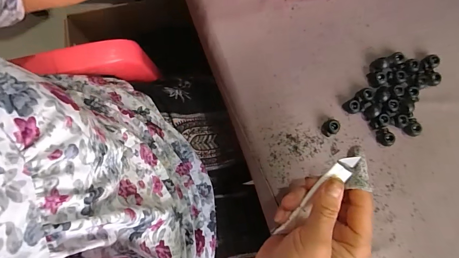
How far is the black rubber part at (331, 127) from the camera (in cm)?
32.4
